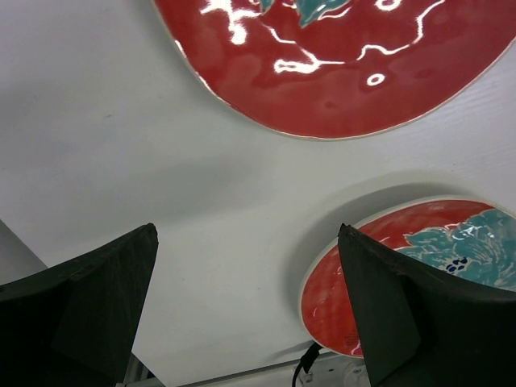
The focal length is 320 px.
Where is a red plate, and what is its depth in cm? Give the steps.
Pixel: (360, 72)
Edge pixels: (194, 69), (484, 69)
Size in pixels = 484 - 194 = 290 px
True size ≈ 17.1 cm
Depth = focal length × true size / size in pixels = 320 × 17.1 / 290 = 18.9 cm
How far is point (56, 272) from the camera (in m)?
0.089
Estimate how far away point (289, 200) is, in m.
0.260
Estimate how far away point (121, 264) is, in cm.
11.1
